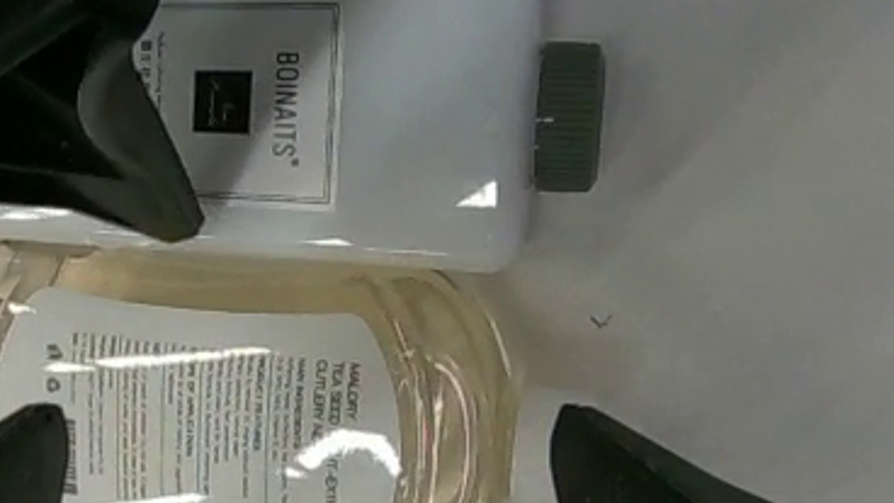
to reach the white bottle at (363, 110) do the jaws go right? (Y/N) Y
Distance from the jaw tips to the white bottle at (363, 110) along the approach axis in cm? Digits only. 9
